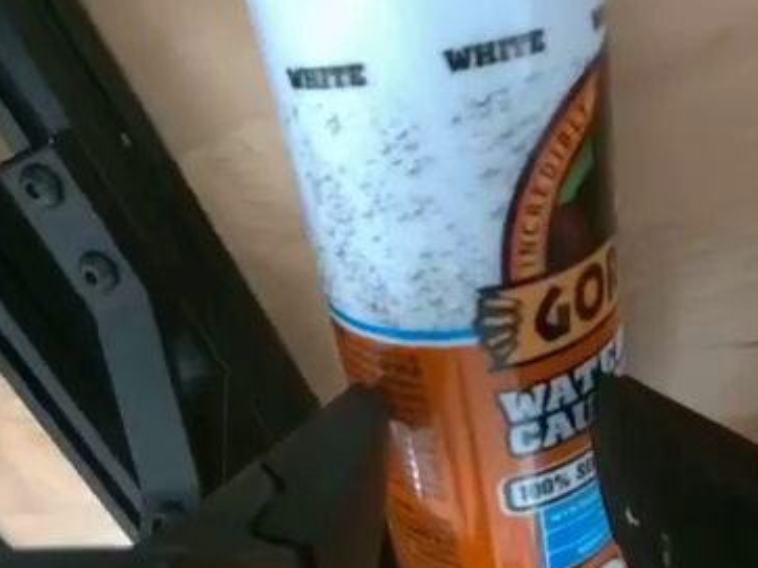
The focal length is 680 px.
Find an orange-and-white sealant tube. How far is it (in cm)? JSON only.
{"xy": [467, 290], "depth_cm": 10.2}
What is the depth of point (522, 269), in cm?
10.1
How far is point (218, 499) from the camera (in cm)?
6.6
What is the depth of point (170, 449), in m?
0.157
